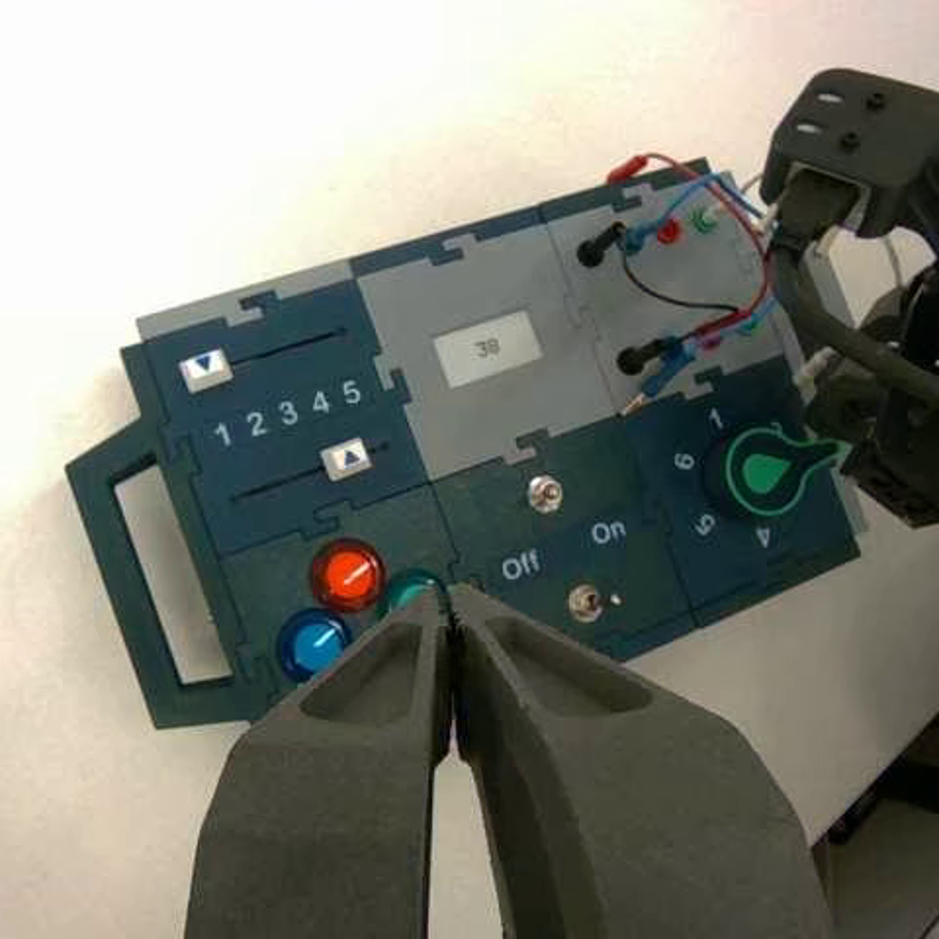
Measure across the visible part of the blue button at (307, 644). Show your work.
Real size ≈ 3.1 cm
Edges: (282, 670), (335, 617)
Size in pixels = sqrt((335 - 282)^2 + (670 - 617)^2) = 75 px
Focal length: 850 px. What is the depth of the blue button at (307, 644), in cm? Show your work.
Distance from the camera = focal length * real size / size in pixels = 850 * 3.1 / 75 = 35.1 cm
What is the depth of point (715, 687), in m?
0.491
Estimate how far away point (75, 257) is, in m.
0.449
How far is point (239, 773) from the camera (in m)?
0.078
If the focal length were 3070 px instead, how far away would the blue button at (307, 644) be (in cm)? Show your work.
Distance from the camera = focal length * real size / size in pixels = 3070 * 3.1 / 75 = 126.9 cm
